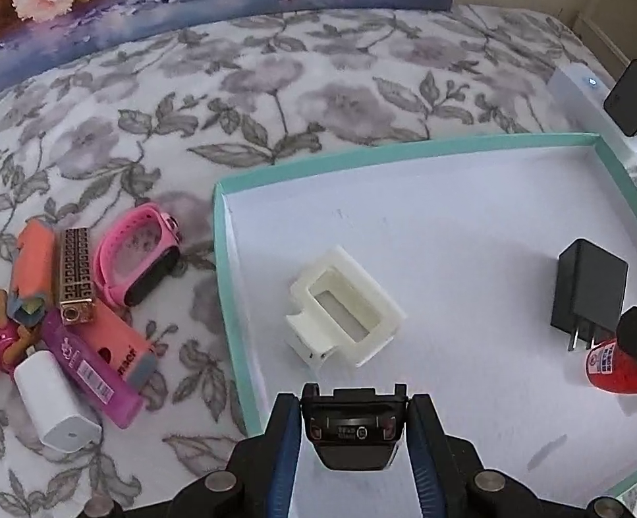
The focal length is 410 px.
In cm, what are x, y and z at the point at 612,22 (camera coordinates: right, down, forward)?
(44.4, -39.2, 42.9)

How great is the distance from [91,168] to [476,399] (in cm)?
31.1

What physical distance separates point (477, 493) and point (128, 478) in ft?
0.62

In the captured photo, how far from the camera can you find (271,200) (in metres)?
0.25

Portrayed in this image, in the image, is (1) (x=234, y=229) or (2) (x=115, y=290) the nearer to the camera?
(2) (x=115, y=290)

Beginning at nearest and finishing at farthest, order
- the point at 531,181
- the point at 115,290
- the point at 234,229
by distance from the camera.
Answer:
1. the point at 115,290
2. the point at 234,229
3. the point at 531,181

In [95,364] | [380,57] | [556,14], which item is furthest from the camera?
[556,14]

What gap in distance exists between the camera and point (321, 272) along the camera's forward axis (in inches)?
7.78

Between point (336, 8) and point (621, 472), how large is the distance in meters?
0.48

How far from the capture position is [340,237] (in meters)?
0.24

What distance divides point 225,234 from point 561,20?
0.61m

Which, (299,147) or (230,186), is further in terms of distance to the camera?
(299,147)

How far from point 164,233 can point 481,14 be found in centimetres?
43.7

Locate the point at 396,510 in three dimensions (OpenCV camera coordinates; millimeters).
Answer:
(37, 123, 168)

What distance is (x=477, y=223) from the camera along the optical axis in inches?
9.65

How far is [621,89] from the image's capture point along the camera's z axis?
0.25m

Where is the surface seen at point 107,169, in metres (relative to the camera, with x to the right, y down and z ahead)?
(-0.161, -0.072, 0.274)

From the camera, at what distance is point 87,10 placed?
32.1cm

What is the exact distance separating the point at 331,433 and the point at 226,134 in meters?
0.24

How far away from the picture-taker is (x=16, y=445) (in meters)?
0.18

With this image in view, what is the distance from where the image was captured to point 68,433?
167 millimetres

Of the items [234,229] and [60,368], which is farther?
[234,229]

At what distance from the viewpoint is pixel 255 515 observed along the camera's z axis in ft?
0.22
